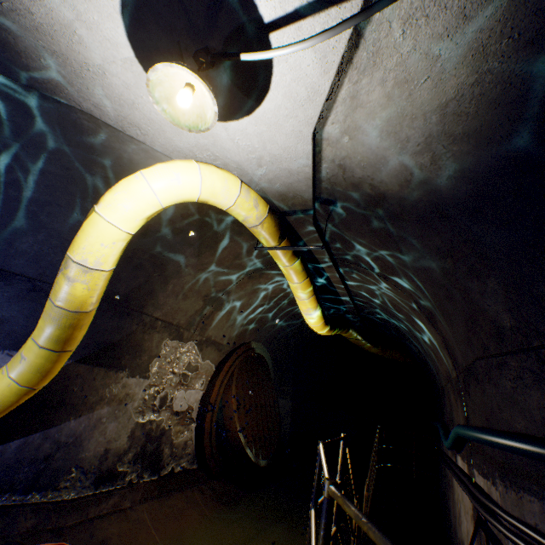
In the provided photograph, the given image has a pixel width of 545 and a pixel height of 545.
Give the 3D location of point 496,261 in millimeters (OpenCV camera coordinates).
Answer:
(1652, -85, 2014)

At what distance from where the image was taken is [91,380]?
387 centimetres

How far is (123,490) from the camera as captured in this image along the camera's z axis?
13.5ft

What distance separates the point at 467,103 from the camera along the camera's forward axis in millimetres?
1730

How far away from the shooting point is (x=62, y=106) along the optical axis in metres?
2.87

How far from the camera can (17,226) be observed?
351cm

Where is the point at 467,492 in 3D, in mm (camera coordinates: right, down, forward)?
(1976, 2236, 2768)

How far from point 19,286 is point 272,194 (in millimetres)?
3486

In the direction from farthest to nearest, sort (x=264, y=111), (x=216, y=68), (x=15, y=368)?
(x=15, y=368) → (x=264, y=111) → (x=216, y=68)

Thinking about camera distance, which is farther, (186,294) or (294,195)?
(186,294)

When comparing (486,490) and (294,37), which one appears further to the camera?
(486,490)

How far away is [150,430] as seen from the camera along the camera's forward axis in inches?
183

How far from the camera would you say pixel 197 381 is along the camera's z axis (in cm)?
562

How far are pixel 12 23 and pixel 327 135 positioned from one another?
2654 millimetres

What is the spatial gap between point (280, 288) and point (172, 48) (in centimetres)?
471

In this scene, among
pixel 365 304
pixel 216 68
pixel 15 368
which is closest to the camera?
pixel 216 68

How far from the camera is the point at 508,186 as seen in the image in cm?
176

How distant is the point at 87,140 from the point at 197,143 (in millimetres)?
1400

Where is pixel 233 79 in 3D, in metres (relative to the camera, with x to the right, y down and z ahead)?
(-0.31, -1.52, 2.15)

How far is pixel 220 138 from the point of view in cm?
272

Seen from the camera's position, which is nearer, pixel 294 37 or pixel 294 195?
pixel 294 37

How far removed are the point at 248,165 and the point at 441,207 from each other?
1.92 m

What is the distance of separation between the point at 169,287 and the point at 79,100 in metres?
2.70
